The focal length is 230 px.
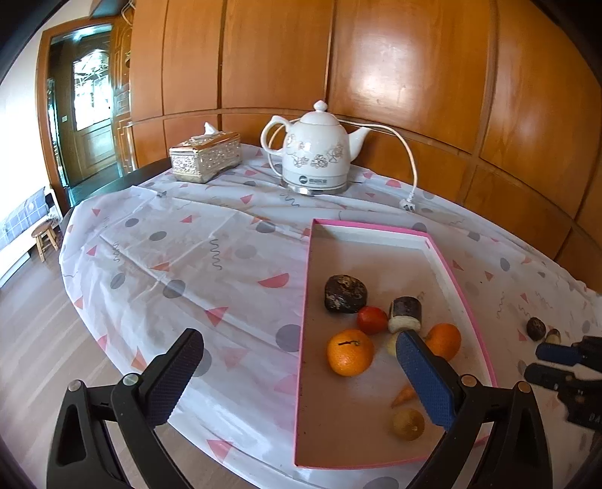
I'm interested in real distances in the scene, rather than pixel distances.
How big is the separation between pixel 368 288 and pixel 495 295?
24.5cm

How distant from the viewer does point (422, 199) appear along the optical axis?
48.4 cm

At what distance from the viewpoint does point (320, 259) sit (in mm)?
302

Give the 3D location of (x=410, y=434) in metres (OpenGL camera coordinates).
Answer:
(0.084, -0.130, -0.124)

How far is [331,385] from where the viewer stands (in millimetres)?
176

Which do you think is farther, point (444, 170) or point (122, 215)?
point (444, 170)

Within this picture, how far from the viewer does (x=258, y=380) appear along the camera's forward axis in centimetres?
17.8

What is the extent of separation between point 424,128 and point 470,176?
0.161 metres

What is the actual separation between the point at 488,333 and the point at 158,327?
0.403 m

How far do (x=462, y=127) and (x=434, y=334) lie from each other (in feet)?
1.578

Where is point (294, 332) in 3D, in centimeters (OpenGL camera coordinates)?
(-0.4, -6.8, -21.9)

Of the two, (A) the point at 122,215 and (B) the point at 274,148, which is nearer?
(A) the point at 122,215

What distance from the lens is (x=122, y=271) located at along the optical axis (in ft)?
0.860

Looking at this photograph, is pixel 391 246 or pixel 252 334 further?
pixel 391 246

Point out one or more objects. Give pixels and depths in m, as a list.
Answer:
- red tomato [371, 319]: 0.209 m
- patterned tablecloth [188, 255]: 0.298 m
- pink-rimmed tray [440, 262]: 0.281 m
- silver tissue box [205, 156]: 0.480 m
- white electric kettle [315, 150]: 0.412 m
- small carrot [403, 394]: 0.162 m

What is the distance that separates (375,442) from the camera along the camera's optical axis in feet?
0.446

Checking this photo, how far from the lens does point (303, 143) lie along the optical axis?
1.354 ft

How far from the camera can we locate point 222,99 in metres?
0.597
